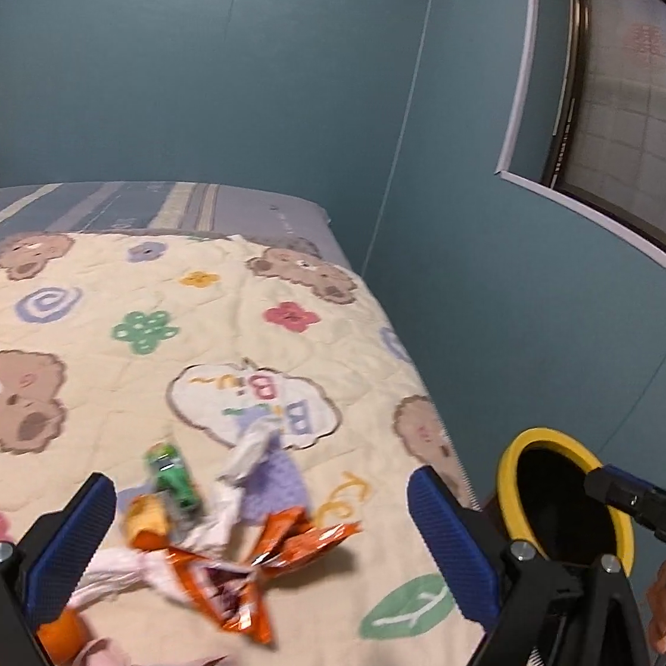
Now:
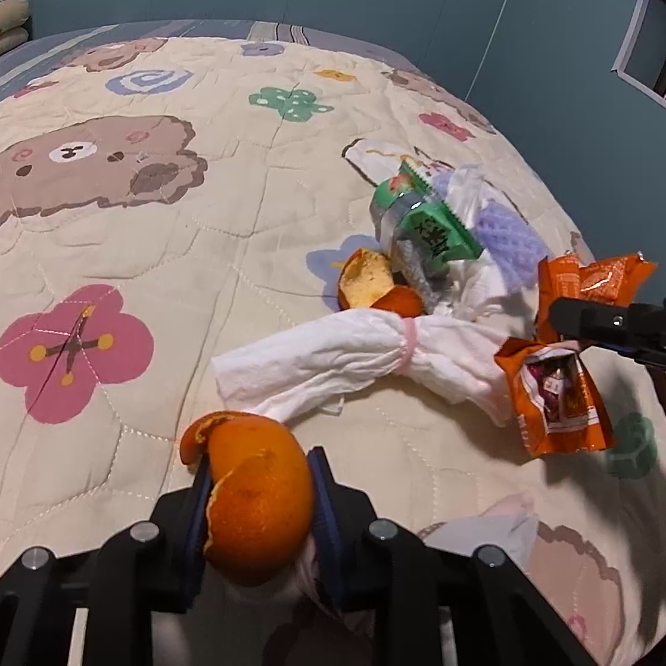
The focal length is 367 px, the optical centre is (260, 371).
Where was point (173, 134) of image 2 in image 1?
[50, 379]
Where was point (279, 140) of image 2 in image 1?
[122, 381]
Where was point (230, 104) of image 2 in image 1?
[98, 339]
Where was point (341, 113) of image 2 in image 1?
[185, 335]
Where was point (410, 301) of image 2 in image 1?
[152, 539]
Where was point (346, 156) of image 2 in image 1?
[170, 392]
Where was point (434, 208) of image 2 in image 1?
[173, 471]
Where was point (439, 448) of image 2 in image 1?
[173, 624]
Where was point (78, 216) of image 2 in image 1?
out of view
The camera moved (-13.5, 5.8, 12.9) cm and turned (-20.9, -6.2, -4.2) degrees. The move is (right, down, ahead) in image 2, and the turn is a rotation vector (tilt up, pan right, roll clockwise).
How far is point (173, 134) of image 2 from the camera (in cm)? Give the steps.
Match in image 1: (50, 379)
Lens distortion: too large to triangulate
Estimated depth ≈ 27.9 cm
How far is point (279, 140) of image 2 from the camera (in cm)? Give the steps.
Match in image 1: (122, 381)
Lens distortion: too large to triangulate
Estimated depth ≈ 28.7 cm
